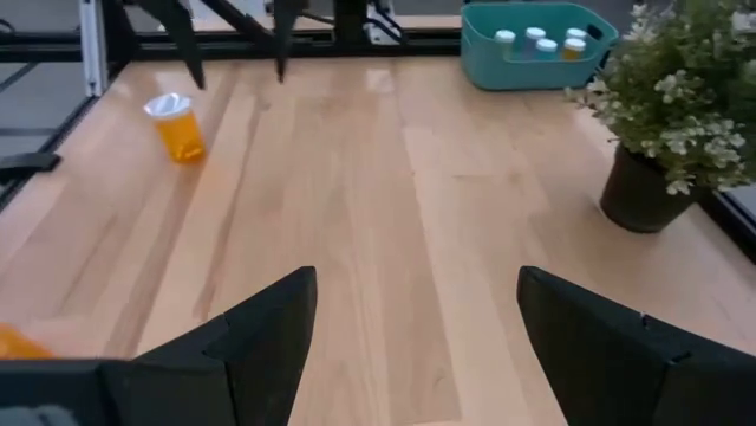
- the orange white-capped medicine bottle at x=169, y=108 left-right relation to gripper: left
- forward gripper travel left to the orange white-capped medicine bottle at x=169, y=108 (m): 0.314
